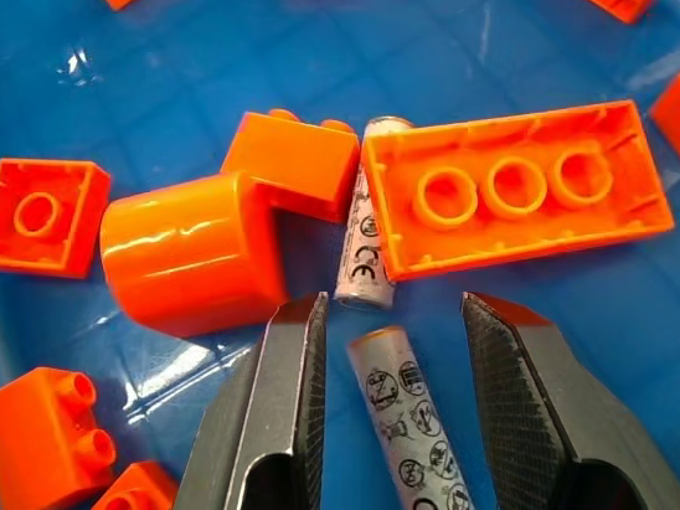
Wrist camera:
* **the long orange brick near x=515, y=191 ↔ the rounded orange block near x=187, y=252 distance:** 72 mm
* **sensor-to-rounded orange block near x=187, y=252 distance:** 97 mm
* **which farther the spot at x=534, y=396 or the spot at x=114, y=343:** the spot at x=114, y=343
